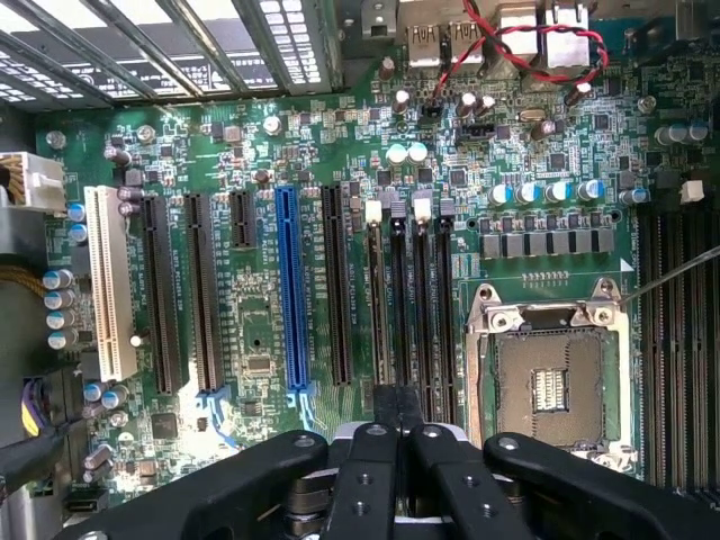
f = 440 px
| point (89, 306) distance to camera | 8.2 inches |
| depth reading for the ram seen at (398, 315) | 8.1 inches |
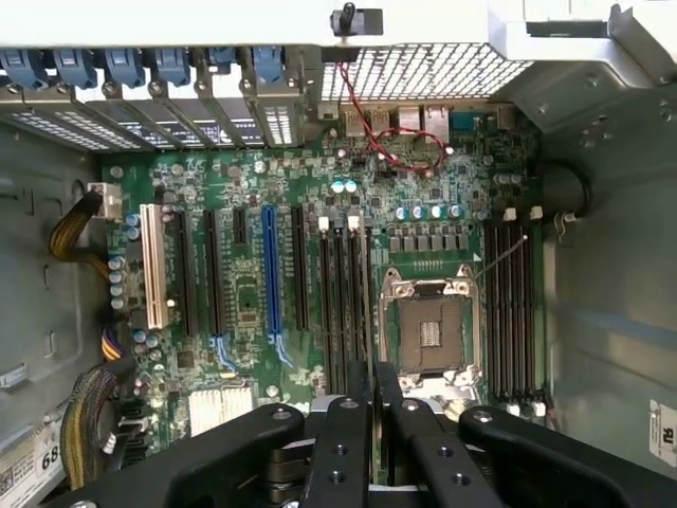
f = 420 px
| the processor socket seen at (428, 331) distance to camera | 12.5 inches |
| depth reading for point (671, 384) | 8.4 inches |
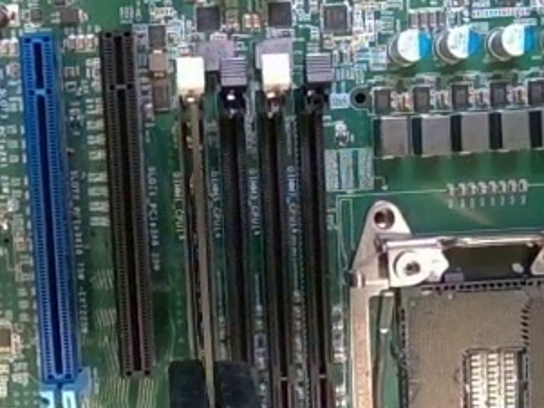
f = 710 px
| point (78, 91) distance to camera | 7.3 inches |
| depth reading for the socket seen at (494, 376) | 8.1 inches |
